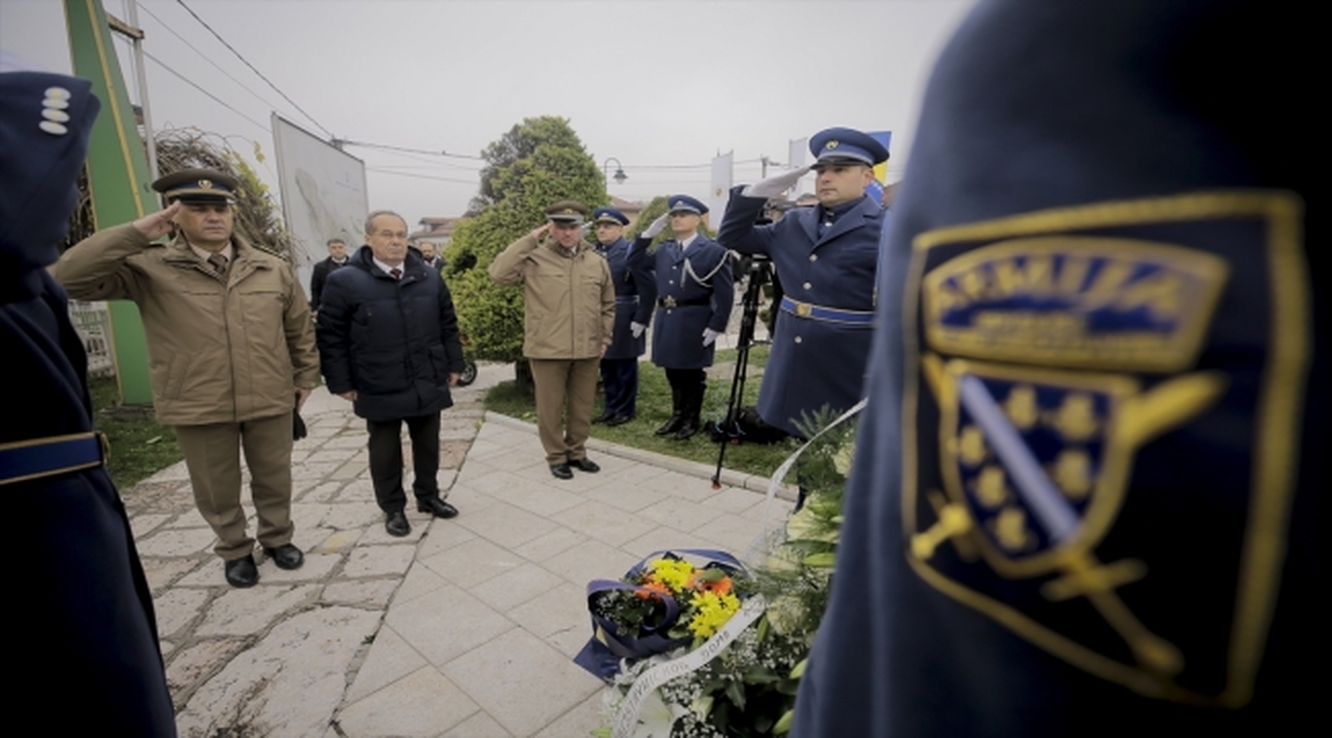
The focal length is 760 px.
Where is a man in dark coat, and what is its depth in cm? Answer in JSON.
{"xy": [394, 359], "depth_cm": 391.1}
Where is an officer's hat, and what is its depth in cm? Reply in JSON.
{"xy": [197, 187], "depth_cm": 323.1}
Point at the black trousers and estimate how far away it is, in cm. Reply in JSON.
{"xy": [394, 460], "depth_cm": 405.2}
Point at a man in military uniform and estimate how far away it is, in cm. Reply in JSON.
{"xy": [216, 353], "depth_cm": 331.5}
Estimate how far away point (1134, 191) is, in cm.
89.9
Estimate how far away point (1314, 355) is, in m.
0.863
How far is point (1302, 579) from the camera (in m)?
0.882
